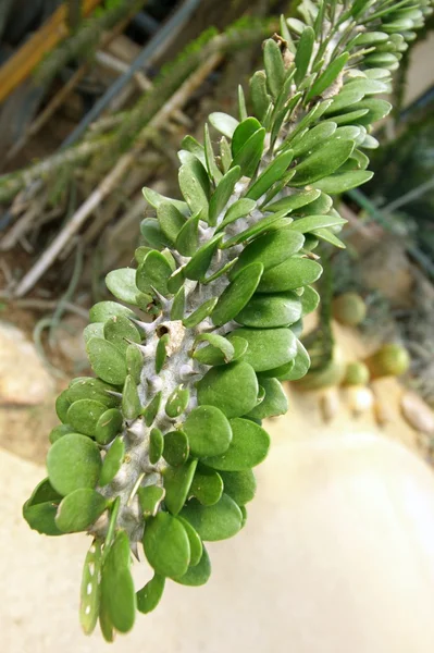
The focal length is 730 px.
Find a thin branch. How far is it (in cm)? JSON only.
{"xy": [113, 176], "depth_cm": 51.1}
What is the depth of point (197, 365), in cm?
18.7
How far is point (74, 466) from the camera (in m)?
0.170
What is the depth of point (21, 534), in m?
0.266
